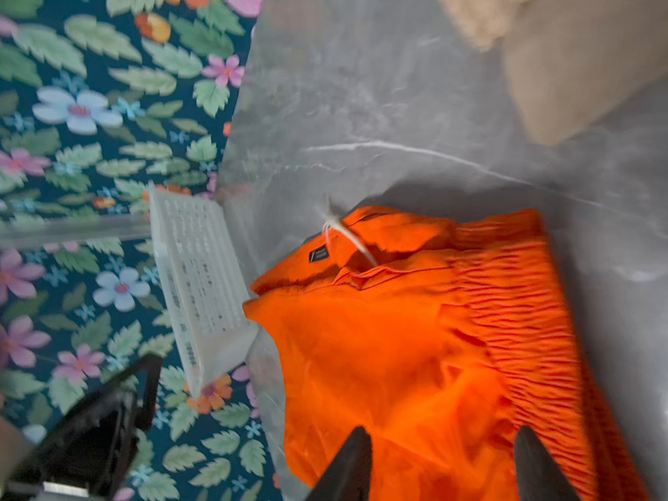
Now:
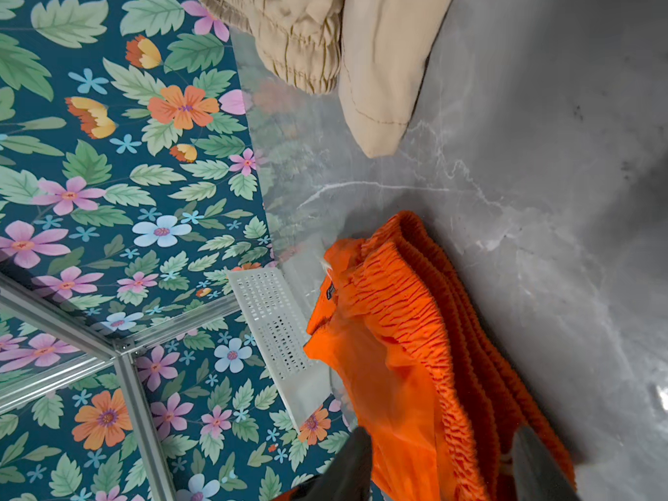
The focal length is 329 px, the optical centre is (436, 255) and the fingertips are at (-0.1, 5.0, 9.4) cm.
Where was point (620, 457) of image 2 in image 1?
out of view
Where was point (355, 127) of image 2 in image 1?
[531, 105]
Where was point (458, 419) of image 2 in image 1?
[572, 446]
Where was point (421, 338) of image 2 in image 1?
[532, 350]
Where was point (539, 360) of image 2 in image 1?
[646, 399]
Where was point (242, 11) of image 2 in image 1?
out of view
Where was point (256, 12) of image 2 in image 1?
out of view
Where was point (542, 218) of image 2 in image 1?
out of view
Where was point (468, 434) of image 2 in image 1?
[589, 466]
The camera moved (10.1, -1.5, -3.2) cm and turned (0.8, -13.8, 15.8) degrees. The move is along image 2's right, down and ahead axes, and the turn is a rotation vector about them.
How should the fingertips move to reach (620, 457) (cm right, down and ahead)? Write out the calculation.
In image 1: out of view, so can't triangulate
Depth: about 14.1 cm
Right of the camera: about 7.9 cm
Down from the camera: about 8.2 cm
From the fingertips = (right, down, depth) - fingertips = (7.9, 8.2, 14.1) - (-0.1, 5.0, 9.4) = (8.0, 3.2, 4.7) cm
If I closed now, would that point be between the fingertips? no
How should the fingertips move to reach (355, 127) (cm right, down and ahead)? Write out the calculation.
In image 1: (531, 105)
Lens distortion: small
Corrected for the turn = (531, 105) rotated by (-0.8, 13.8, -15.8) degrees = (573, 64)
Parallax in x = 573 - 355 = 218 px
Pixels from centre = 573 - 436 = 137 px
Depth = (focal length * move right - pixels from centre * move ahead) / parallax = (329 * 10.1 - 137 * (-3.2)) / 218 = (3322.9 - (-438.4)) / 218 = 3761.3 / 218 = 17.3 cm
Right of the camera: about -4.3 cm
Down from the camera: about -6.3 cm
From the fingertips = (right, down, depth) - fingertips = (-4.3, -6.3, 17.3) - (-0.1, 5.0, 9.4) = (-4.2, -11.3, 7.9) cm
If I closed now, would that point be between the fingertips? no
